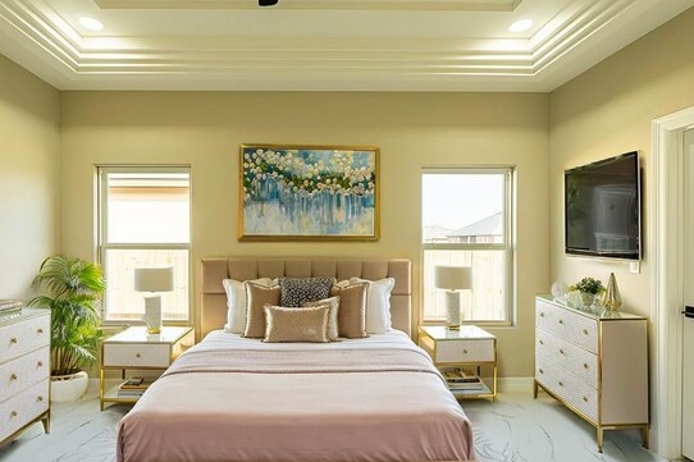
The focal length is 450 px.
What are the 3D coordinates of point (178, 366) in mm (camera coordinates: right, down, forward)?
(-1041, 838, 2702)

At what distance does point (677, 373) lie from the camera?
9.65ft

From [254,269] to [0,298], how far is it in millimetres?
1921

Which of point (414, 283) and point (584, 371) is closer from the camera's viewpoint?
point (584, 371)

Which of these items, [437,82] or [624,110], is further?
[437,82]

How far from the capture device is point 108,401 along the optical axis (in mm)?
3520

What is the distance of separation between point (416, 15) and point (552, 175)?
2.01 metres

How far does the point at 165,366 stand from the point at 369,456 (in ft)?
6.88

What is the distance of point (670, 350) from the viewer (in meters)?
2.95

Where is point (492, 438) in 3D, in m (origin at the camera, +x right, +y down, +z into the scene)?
(1.04, 1.49, 3.23)

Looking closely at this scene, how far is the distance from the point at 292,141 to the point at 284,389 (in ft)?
8.06

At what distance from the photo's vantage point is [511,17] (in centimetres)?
327

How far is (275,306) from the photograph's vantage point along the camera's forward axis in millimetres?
3457

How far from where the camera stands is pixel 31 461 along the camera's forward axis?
2773 mm

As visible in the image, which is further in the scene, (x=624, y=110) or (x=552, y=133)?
(x=552, y=133)

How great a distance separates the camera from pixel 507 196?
435cm

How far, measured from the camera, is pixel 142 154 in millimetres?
4047

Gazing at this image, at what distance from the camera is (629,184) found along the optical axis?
10.5ft

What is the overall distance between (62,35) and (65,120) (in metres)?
0.96

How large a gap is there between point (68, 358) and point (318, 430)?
2.99 meters

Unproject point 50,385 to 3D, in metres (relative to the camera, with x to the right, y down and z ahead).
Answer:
(-2.24, 1.17, 3.27)
